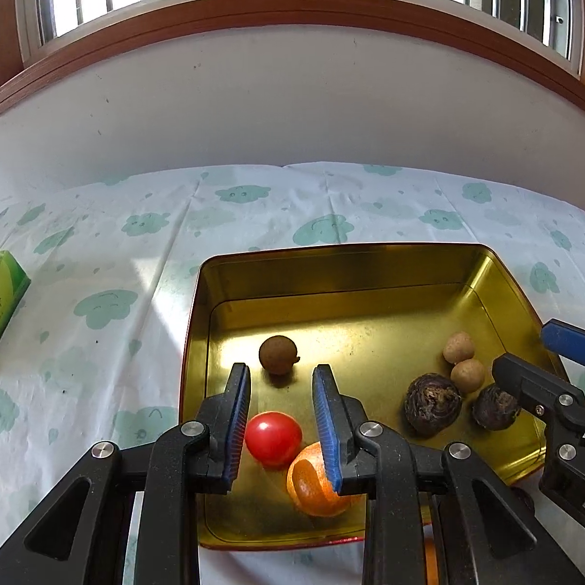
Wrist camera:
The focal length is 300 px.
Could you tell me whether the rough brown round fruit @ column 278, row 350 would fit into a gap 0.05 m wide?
Yep
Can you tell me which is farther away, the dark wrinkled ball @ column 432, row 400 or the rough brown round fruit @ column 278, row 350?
Between the dark wrinkled ball @ column 432, row 400 and the rough brown round fruit @ column 278, row 350, the one lying at greater depth is the rough brown round fruit.
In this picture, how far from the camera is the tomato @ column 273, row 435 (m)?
Measured from the camera, the tomato @ column 273, row 435 is 0.143 m away.
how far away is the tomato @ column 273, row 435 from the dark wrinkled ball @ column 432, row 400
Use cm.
As the crow flies, the dark wrinkled ball @ column 432, row 400 to the tomato @ column 273, row 435 is 9.5 cm.
